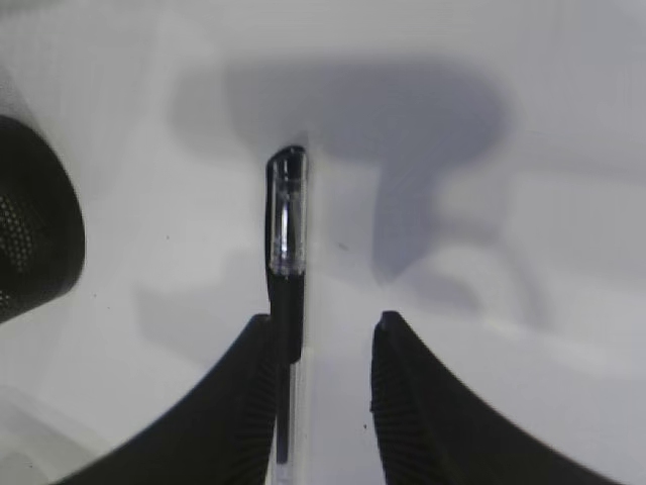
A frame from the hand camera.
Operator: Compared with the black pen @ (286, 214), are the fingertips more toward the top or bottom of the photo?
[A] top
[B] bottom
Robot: B
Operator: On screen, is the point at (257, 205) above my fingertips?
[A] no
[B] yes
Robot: B
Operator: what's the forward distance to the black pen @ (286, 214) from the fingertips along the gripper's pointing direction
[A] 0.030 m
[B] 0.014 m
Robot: A
